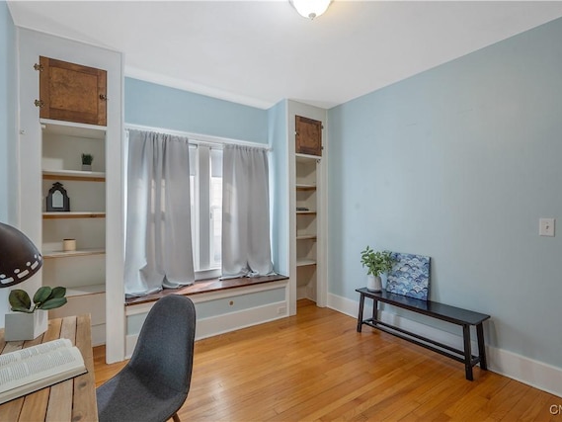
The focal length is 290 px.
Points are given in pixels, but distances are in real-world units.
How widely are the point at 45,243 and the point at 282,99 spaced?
2907mm

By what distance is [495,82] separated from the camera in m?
2.42

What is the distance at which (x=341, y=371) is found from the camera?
238 centimetres

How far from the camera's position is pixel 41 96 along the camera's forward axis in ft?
7.21

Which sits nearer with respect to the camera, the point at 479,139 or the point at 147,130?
the point at 479,139

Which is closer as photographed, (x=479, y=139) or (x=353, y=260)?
(x=479, y=139)

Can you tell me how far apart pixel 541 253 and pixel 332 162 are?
2326 millimetres

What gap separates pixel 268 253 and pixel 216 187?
1060 mm

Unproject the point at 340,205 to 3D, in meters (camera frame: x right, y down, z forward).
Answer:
(0.77, -0.08, 3.80)

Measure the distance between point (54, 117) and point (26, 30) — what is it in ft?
2.07

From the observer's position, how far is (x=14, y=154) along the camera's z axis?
2.02m

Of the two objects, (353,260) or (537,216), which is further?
(353,260)

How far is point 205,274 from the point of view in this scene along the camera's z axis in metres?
3.48

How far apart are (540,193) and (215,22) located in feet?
8.79

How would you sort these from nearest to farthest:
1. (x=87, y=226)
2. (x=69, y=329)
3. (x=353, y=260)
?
(x=69, y=329)
(x=87, y=226)
(x=353, y=260)

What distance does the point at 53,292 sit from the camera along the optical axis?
1515 millimetres

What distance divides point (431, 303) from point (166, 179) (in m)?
2.88

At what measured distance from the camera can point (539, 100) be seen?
220 centimetres

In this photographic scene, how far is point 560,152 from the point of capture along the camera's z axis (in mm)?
2105

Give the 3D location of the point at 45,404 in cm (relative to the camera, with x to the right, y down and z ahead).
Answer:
(-77, 64, 93)

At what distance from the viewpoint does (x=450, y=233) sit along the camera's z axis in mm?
2707

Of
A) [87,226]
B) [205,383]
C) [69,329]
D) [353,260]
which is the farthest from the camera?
[353,260]

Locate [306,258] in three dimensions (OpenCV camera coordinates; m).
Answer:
(0.37, 0.69, 4.24)
